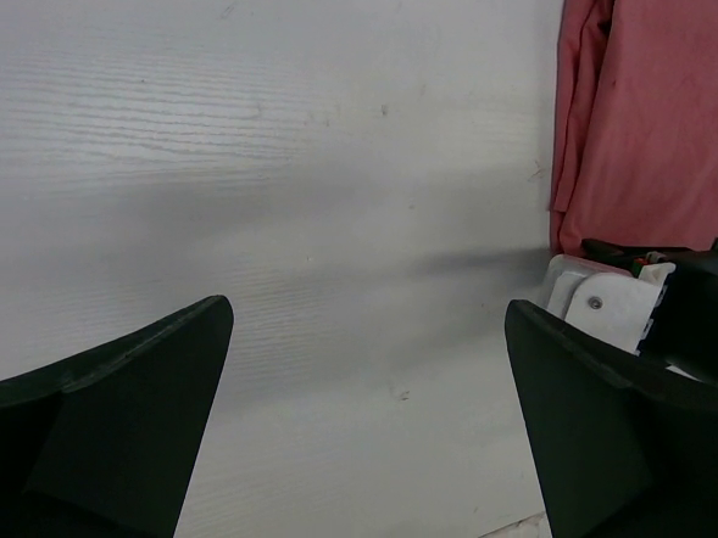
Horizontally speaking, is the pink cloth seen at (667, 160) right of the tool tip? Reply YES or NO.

YES.

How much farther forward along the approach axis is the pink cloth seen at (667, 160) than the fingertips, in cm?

21.0 cm.

